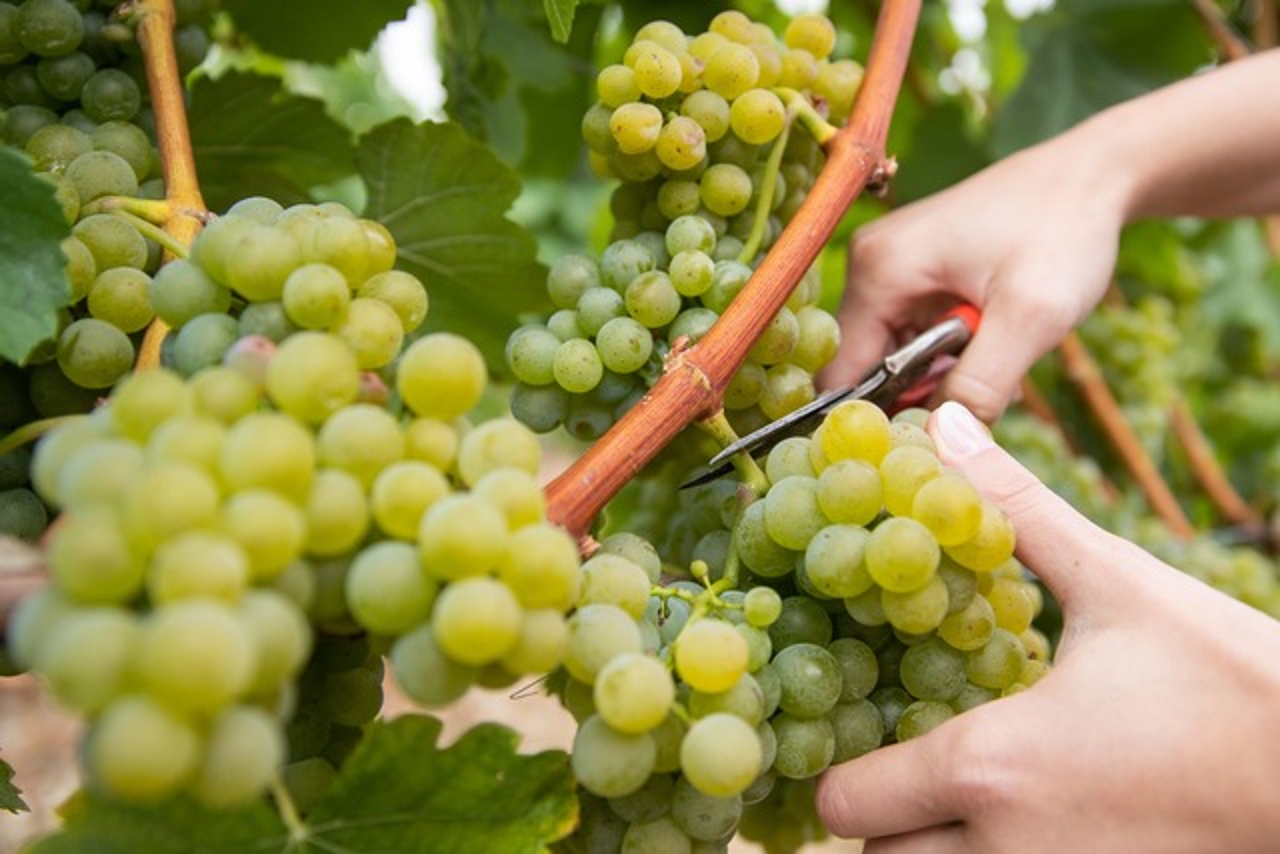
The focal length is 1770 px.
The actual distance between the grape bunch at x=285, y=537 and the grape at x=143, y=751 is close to four centimetres.
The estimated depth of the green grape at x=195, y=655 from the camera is twenty-five centimetres.
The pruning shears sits forty-one centimetres from the camera.
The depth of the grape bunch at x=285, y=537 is twenty-seven centimetres.
